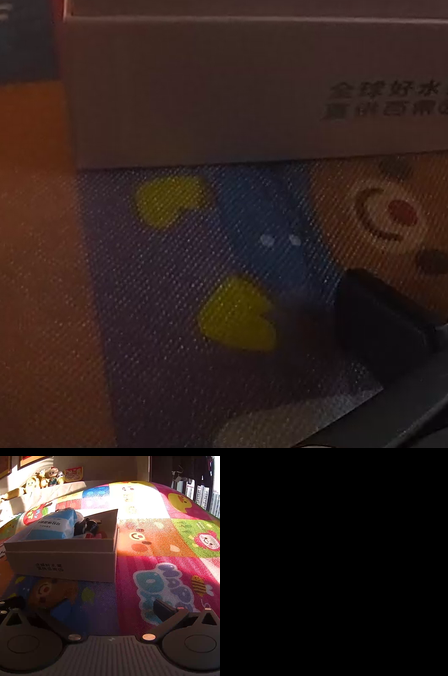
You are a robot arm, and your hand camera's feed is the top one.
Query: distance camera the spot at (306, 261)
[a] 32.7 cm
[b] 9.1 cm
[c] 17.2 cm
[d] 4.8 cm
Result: c
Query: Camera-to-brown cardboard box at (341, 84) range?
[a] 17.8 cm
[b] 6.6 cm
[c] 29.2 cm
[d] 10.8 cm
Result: a
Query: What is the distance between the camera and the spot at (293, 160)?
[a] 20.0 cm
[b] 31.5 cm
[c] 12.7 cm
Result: a
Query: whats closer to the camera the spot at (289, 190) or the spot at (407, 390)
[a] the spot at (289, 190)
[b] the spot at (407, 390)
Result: b
